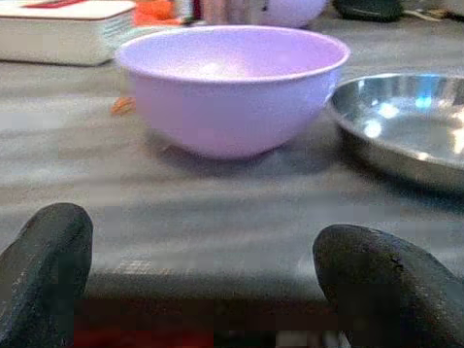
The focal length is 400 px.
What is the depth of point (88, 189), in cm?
23.9
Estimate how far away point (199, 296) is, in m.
0.18
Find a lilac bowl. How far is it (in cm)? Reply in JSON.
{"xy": [228, 91], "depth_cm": 19.5}
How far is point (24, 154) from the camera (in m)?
0.28
